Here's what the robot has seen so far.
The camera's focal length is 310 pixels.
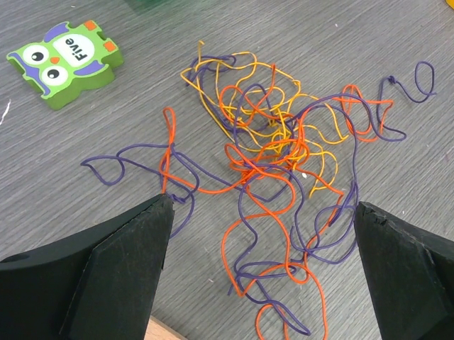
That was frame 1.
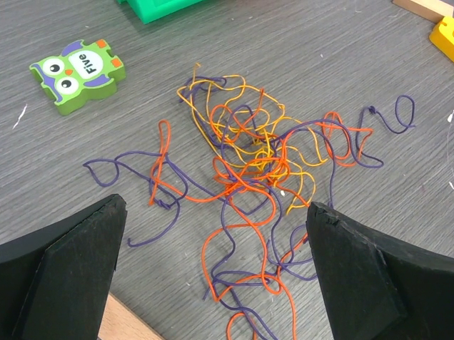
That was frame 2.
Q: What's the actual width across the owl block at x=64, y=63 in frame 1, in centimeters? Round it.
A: 7
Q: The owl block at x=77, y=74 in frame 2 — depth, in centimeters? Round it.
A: 27
